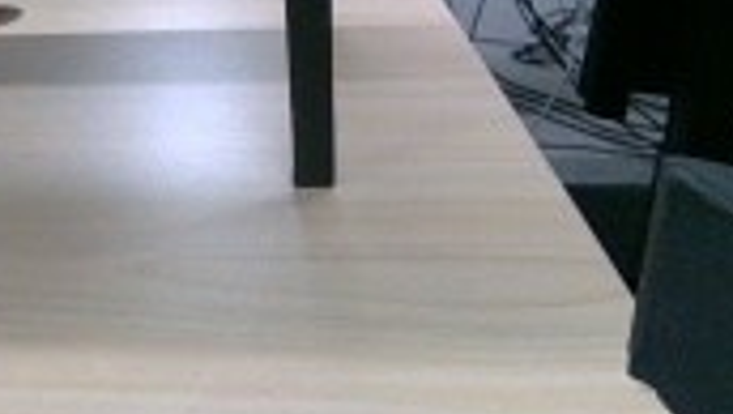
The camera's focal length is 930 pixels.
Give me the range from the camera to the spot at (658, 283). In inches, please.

Somewhere near 4.1 inches.

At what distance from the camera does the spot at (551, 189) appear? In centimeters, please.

I'd say 38.8 centimeters.

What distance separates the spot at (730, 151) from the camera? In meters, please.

I'd say 1.350 meters.

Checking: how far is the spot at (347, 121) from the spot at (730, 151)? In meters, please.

I get 1.023 meters.

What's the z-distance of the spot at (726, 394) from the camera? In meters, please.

That's 0.094 meters.

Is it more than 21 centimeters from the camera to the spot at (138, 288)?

Yes.

